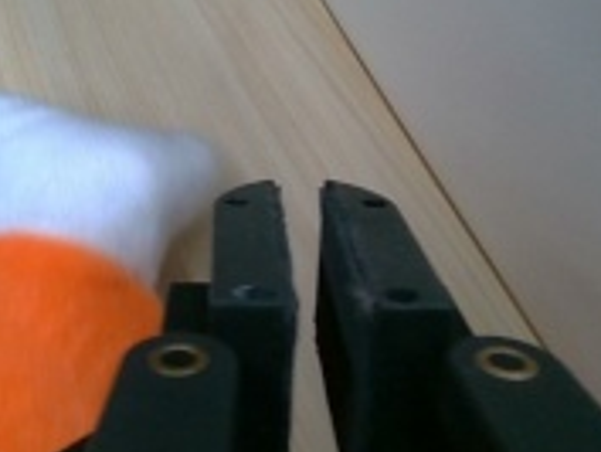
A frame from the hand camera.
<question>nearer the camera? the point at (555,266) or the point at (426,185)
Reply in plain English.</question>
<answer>The nearer to the camera, of the point at (555,266) and the point at (426,185), is the point at (555,266).</answer>
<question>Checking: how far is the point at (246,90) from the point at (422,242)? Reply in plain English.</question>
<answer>The straight-line distance between the point at (246,90) and the point at (422,242) is 5.9 centimeters.</answer>
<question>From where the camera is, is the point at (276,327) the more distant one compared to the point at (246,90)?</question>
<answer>No</answer>
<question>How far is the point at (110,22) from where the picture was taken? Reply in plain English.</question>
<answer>The point at (110,22) appears at a camera distance of 19.6 centimeters.</answer>
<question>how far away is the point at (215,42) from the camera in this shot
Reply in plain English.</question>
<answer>The camera sees the point at (215,42) at a depth of 19.5 centimeters.</answer>
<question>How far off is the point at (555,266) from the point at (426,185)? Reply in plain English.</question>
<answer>The distance separating the point at (426,185) and the point at (555,266) is roughly 3.9 centimeters.</answer>
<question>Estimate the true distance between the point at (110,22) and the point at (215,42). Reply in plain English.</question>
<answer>The vector from the point at (110,22) to the point at (215,42) has a length of 3.0 centimeters.</answer>
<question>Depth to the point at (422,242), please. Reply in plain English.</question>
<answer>The depth of the point at (422,242) is 17.4 centimeters.</answer>
